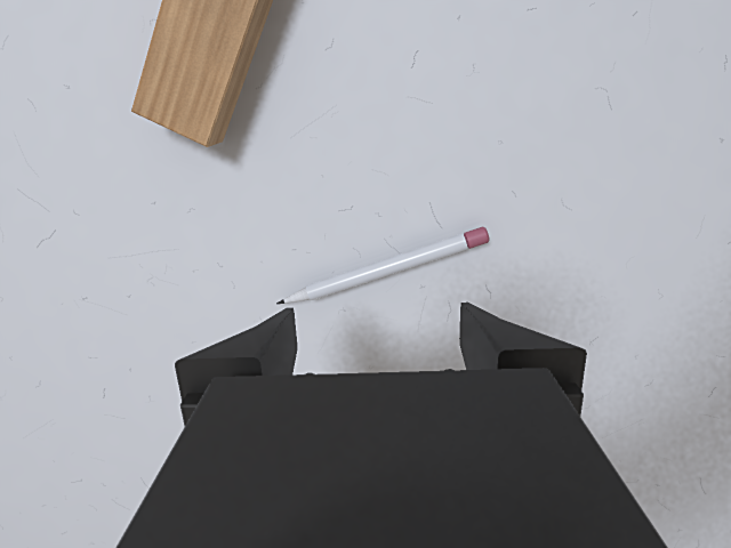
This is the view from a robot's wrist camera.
Between the spot at <636, 320> and the block at <199, 65>, the one closer to the camera is the block at <199, 65>.
As the crow flies, the block at <199, 65> to the pen at <391, 265> is 12cm.
The camera sees the pen at <391, 265> at a depth of 23cm.
The spot at <168, 193> sits 23cm from the camera.
The spot at <231, 7> and the spot at <70, 211> differ in depth, and the closer of them is the spot at <231, 7>.
Of the spot at <142, 397> and the spot at <525, 146>, the one sitting further away is the spot at <142, 397>.
